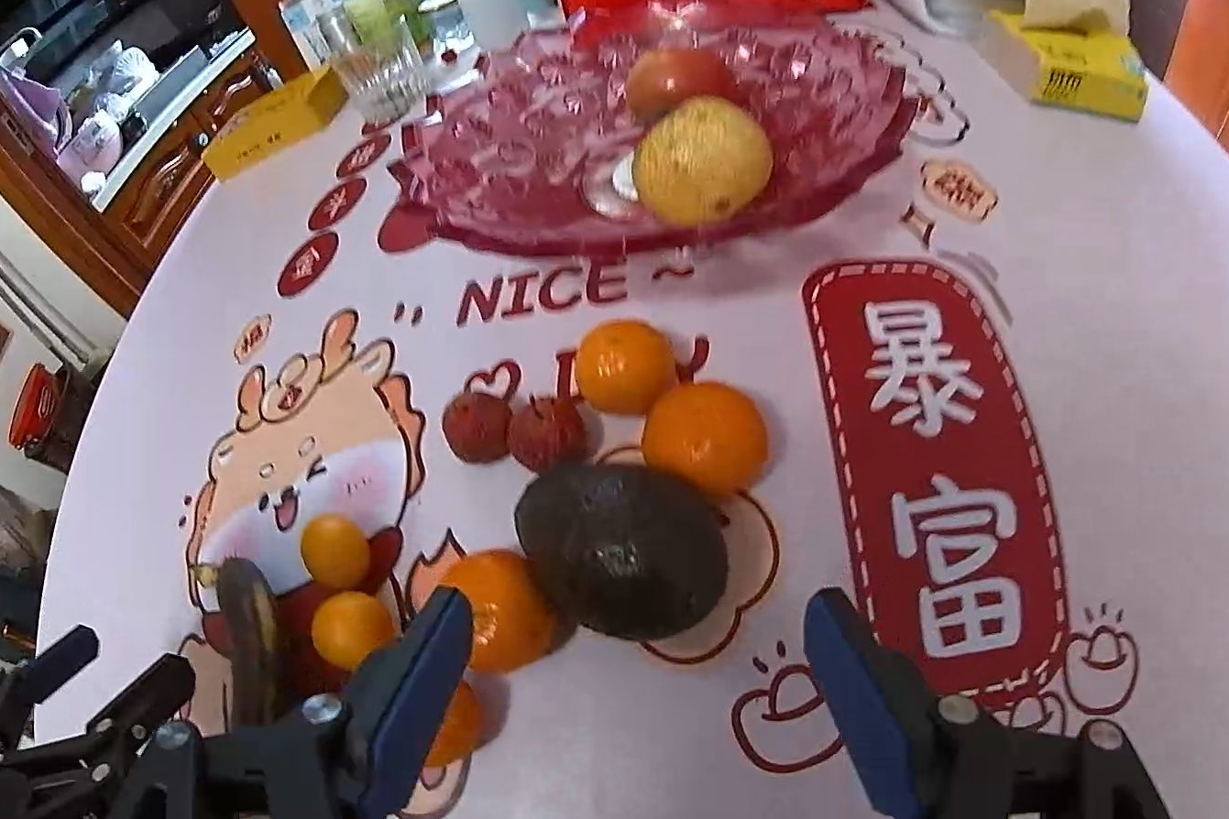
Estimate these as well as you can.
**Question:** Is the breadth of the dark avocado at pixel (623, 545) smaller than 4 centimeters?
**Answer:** no

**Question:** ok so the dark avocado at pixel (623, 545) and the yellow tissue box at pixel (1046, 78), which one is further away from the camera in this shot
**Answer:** The yellow tissue box, it's more distant.

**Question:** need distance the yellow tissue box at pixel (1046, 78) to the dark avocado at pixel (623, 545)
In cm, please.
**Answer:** They're about 46.0 centimeters apart.

